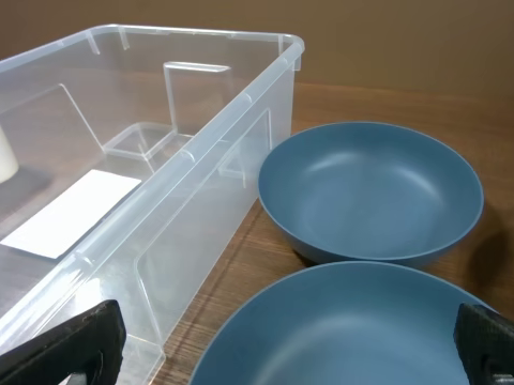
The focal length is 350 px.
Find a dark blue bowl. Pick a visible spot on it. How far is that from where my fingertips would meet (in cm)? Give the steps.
Where the fingertips would meet: pixel (298, 318), depth ≈ 9.5 cm
Dark blue bowl: pixel (372, 191), depth ≈ 37.7 cm
Forward = object depth - fingertip depth = 37.7 - 9.5 = 28.2 cm
Right of the fingertips ≈ 7.9 cm
Down from the fingertips ≈ -3.4 cm
Straight-line distance = √(forward² + right² + down²) = √(28.2² + 7.9² + (-3.4)²) = 29.5 cm
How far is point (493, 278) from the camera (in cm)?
28.8
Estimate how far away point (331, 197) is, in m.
0.373
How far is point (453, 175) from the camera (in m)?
0.336
